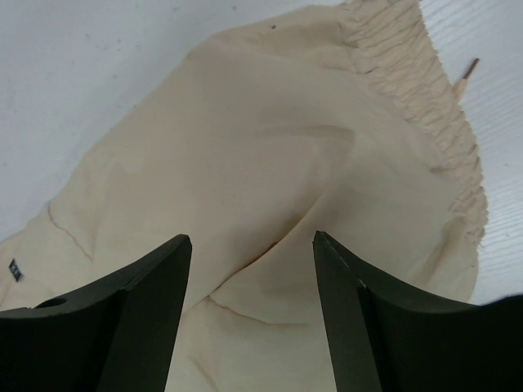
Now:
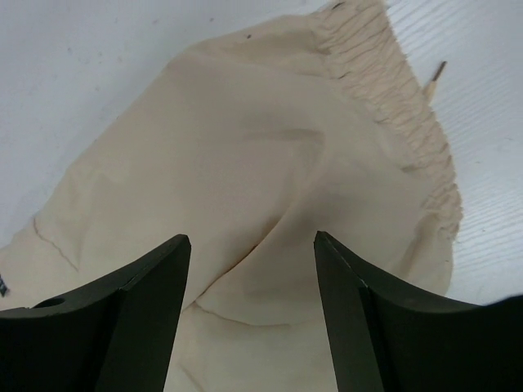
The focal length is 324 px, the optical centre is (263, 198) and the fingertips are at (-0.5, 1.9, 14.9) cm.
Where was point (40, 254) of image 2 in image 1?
[54, 241]
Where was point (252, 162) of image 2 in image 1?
[271, 156]
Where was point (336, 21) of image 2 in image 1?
[366, 13]
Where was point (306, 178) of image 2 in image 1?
[330, 176]
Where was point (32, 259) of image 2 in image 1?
[46, 246]
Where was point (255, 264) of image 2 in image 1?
[274, 258]
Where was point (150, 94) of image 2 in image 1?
[170, 83]
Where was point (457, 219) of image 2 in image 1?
[482, 223]
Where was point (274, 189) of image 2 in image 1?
[293, 184]
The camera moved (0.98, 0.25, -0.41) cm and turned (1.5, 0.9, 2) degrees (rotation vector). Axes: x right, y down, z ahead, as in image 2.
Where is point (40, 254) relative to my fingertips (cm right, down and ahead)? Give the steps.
In image 1: (54, 241)
Lens distortion: small
Without the rotation = (54, 241) rotated by (-1.5, -0.9, -2) degrees = (48, 258)
Disparity in x = 48 − 40 = 8 px, too small to triangulate
Estimated depth ≈ 27.8 cm
Right of the camera ≈ -19.4 cm
Down from the camera ≈ 4.9 cm
Offset = (right, down, depth) − fingertips = (-19.4, 4.9, 27.8) − (-0.5, 1.9, 14.9) = (-18.9, 3.0, 12.9) cm
Between the fingers? no
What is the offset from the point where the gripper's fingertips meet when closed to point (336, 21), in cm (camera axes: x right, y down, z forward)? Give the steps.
In image 1: (366, 13)
Lens distortion: small
Without the rotation = (366, 13) rotated by (-1.5, -0.9, -2) degrees = (353, 22)
Disparity in x = 353 − 336 = 17 px
Pixels from centre = 353 − 263 = 90 px
Depth = (focal length × move right − pixels from centre × move ahead) ÷ disparity = (324 × 0.98 − 90 × (-0.41)) ÷ 17 = (317.52 − (-36.9)) ÷ 17 = 354.42 ÷ 17 = 20.8 cm
Right of the camera ≈ 4.8 cm
Down from the camera ≈ -11.5 cm
Offset = (right, down, depth) − fingertips = (4.8, -11.5, 20.8) − (-0.5, 1.9, 14.9) = (5.3, -13.4, 5.9) cm
Between the fingers? no
